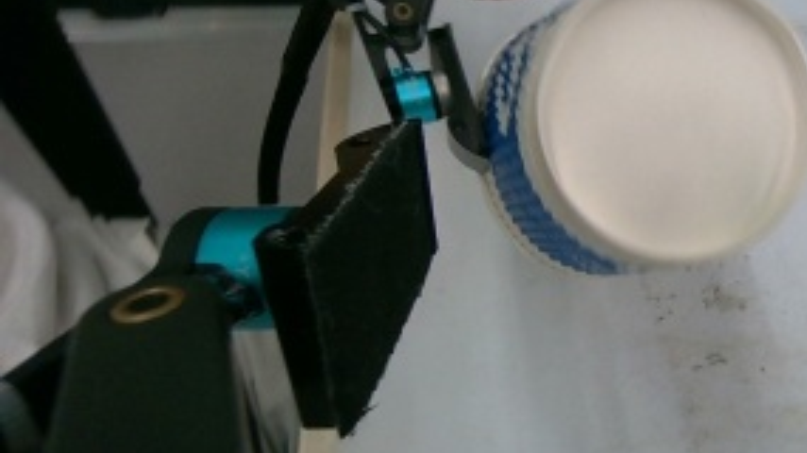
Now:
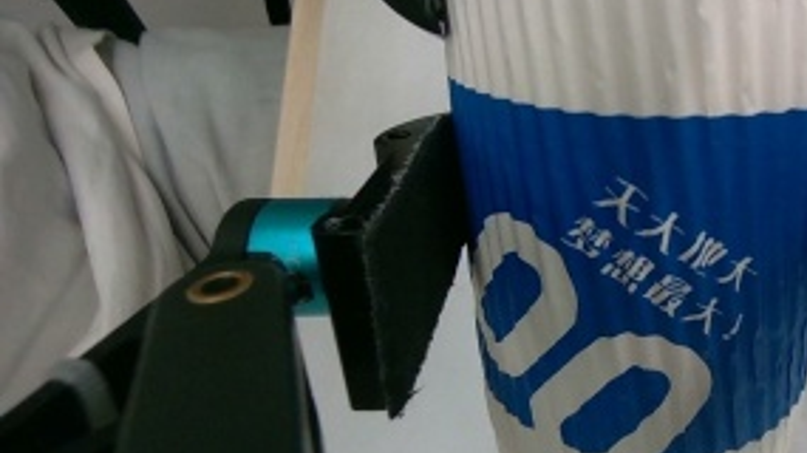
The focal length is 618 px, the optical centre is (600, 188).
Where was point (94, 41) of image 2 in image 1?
[144, 227]
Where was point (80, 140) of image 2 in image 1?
hidden
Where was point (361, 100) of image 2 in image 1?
hidden
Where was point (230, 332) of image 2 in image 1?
on the gripper
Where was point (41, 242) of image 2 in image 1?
hidden
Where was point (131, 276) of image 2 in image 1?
hidden
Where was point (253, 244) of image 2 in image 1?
on the gripper
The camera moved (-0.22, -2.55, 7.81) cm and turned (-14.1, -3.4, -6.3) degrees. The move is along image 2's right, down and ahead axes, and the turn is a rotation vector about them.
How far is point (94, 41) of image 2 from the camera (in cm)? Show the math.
Match in image 1: (144, 227)
Lens distortion: small
With the camera's turn undone = (144, 227) rotated by (14.1, 3.4, 6.3) degrees = (195, 27)
Shift in x = 195 − 94 = 101 px
Pixels from centre = 195 − 600 = -405 px
Depth = (focal length × move right − pixels from centre × move ahead) / shift = (618 × (-0.22) − (-405) × 7.81) / 101 = (-135.96 − (-3163.05)) / 101 = 3027.09 / 101 = 30.0 cm
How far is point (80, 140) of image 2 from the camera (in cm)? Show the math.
Match in image 1: hidden, so can't triangulate
Estimated depth ≈ 27.0 cm
